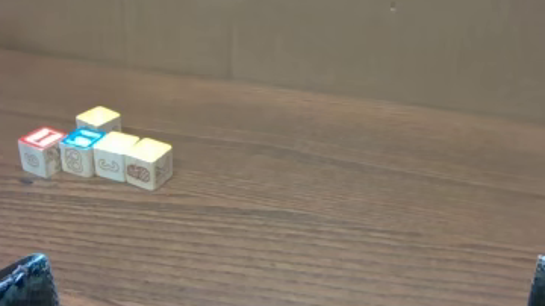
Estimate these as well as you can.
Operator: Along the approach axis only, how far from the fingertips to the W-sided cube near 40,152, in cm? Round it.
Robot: 29 cm.
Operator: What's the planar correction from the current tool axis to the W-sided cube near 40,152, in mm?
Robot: Left 214 mm and down 140 mm.
